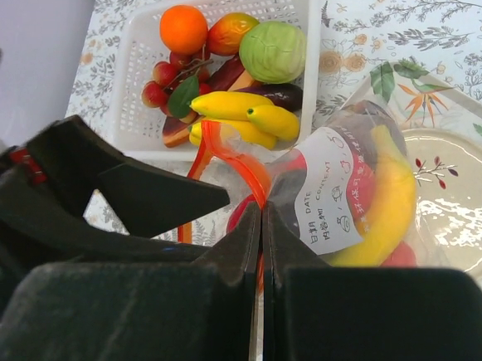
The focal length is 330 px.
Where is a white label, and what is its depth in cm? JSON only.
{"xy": [325, 179], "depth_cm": 20.9}
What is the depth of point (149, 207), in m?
0.229
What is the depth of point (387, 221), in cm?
25.1
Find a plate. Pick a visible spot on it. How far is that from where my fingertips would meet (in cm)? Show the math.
Where the fingertips would meet: at (262, 209), depth ≈ 14.9 cm
Plate: at (465, 192), depth ≈ 40.6 cm
Forward = object depth − fingertip depth = 40.6 − 14.9 = 25.7 cm
Right of the fingertips ≈ 25.3 cm
Down from the fingertips ≈ 1.3 cm
Total distance = √(forward² + right² + down²) = √(25.7² + 25.3² + 1.3²) = 36.1 cm
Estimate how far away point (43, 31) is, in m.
0.718
